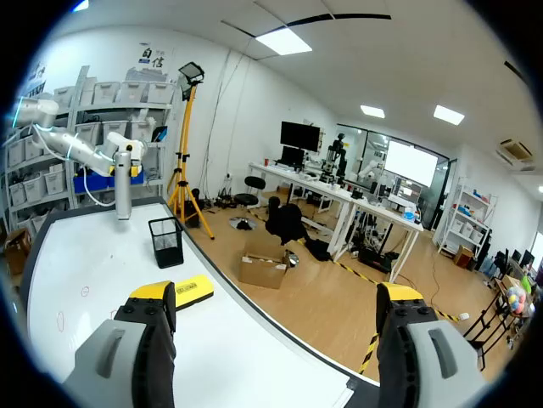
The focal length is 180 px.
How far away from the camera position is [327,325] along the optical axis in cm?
107.5

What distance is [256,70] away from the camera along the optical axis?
252.6 centimetres

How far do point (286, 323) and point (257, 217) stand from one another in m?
1.76

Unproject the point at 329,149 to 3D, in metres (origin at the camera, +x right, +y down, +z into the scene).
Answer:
(1.088, -1.190, 3.387)

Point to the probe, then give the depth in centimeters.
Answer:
(124, 192), 35.2 centimeters

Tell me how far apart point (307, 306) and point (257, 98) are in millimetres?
3225

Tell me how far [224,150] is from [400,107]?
3673 mm

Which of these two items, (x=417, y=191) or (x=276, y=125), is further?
(x=276, y=125)

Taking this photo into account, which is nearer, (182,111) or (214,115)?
(182,111)

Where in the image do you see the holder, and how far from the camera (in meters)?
(165, 240), 0.339 meters

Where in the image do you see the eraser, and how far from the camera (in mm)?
[192,290], 298 mm

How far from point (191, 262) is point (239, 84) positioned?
118.64 inches

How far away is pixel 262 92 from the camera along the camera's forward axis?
2830mm

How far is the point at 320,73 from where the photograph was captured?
258.8 centimetres

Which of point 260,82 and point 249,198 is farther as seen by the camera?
point 260,82

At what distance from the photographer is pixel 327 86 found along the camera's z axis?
10.216 feet

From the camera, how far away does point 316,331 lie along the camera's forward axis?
1018mm

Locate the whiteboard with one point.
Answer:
(86, 254)

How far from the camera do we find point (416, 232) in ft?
4.14

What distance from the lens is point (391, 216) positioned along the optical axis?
142.3cm

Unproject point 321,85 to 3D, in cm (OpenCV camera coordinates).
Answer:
(100.5, -267.3, 315.8)
